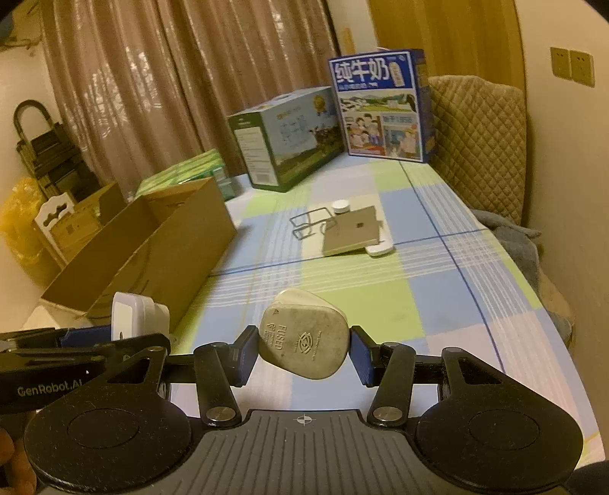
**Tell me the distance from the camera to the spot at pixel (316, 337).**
The spot at pixel (316, 337) appears at a camera distance of 13.3cm.

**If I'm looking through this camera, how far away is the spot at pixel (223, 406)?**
The distance between the lens and the spot at pixel (223, 406) is 6.0cm.

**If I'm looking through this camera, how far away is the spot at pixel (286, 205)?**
The spot at pixel (286, 205) lies at roughly 60.4cm from the camera.

